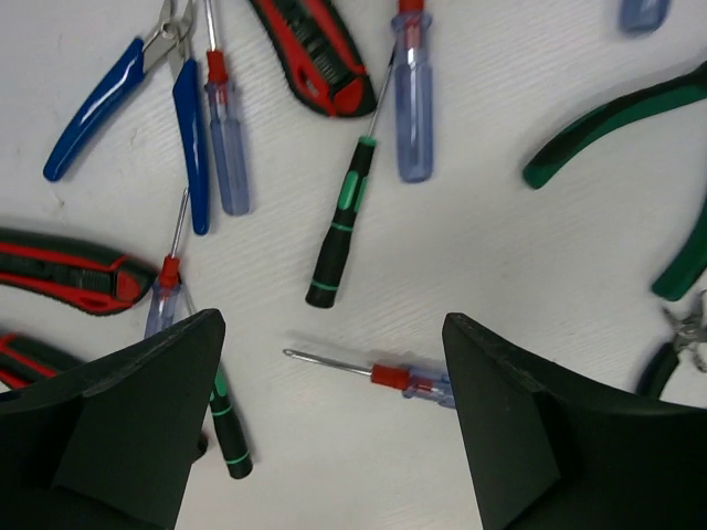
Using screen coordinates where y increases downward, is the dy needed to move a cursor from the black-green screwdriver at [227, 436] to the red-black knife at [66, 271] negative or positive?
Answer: negative
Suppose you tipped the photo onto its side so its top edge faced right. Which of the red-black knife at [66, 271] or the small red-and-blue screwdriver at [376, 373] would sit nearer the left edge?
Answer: the small red-and-blue screwdriver
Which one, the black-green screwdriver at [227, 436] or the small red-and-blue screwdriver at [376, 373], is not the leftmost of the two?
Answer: the small red-and-blue screwdriver
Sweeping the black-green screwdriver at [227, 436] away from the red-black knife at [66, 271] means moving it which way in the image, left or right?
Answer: right
